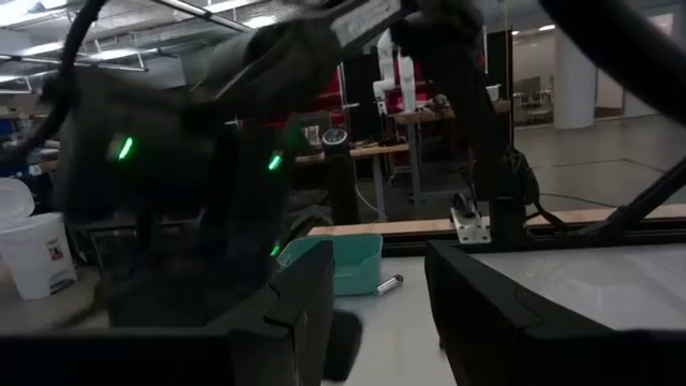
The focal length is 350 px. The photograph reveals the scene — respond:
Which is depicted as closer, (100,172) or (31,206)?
(100,172)

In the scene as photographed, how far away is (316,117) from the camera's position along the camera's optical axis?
10.627 ft

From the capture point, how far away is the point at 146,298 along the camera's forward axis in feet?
0.554

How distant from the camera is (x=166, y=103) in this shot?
186mm

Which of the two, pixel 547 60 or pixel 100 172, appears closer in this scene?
pixel 100 172

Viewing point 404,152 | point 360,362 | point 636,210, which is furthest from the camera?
point 404,152

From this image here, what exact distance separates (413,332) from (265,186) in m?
0.278

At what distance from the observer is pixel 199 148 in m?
0.189

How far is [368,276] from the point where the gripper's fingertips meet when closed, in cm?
39.0

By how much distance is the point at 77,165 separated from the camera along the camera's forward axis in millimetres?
153

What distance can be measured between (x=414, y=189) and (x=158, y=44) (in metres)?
3.947

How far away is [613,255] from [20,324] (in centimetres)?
322.7

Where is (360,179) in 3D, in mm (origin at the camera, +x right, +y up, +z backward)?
(158, 170, -3578)

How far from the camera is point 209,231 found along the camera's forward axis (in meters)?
0.206

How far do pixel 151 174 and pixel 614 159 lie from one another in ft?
15.022

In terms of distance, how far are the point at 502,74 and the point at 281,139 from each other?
12.519 ft

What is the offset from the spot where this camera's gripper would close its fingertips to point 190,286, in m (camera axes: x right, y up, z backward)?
(-0.092, -0.029, -0.074)

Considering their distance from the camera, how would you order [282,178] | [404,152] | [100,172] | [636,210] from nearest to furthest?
1. [100,172]
2. [282,178]
3. [636,210]
4. [404,152]

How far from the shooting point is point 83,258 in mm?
3188

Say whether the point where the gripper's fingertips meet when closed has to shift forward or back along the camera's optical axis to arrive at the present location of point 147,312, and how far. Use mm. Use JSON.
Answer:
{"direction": "forward", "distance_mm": 53}

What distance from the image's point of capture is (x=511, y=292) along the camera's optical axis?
2.76 inches

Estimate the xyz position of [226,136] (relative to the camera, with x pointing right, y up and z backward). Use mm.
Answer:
(-69, 35, -203)

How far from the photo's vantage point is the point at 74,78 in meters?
0.161

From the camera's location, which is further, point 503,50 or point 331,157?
point 503,50

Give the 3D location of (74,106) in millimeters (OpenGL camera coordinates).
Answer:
(-124, 41, -157)

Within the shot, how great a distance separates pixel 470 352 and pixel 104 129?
0.174 m

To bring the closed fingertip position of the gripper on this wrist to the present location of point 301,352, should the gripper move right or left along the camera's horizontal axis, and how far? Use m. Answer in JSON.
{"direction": "left", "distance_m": 0.018}
